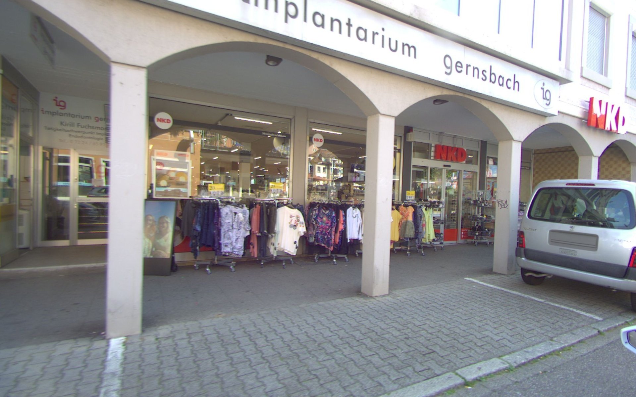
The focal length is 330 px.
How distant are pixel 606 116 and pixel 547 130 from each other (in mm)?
1517

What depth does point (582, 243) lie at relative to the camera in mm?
4644

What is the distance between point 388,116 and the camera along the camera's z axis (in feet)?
15.8

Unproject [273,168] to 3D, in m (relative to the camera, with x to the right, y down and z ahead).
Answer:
(-3.67, -2.40, 25.31)

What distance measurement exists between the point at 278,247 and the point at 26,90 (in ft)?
20.1

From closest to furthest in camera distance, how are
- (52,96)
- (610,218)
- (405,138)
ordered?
(610,218), (52,96), (405,138)

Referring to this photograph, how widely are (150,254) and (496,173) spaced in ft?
21.7

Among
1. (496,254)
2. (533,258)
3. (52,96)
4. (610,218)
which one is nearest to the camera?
(610,218)

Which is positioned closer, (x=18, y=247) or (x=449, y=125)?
(x=18, y=247)

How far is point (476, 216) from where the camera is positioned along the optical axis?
392 inches

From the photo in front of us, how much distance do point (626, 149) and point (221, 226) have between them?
11277 mm

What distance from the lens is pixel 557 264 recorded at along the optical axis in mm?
4970

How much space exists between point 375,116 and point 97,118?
6.46 metres

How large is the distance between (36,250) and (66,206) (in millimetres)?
2343

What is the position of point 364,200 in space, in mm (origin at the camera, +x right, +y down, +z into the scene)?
(665, -1, 4914)

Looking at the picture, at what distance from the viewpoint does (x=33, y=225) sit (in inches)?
268

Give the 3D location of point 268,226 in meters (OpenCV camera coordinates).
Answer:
(-0.96, 0.46, 6.03)

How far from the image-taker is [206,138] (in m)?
10.9

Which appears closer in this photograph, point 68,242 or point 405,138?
point 68,242

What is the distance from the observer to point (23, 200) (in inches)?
274

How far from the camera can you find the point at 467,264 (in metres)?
6.89

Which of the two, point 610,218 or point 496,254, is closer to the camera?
point 610,218

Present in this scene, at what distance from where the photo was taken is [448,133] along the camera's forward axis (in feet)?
32.4
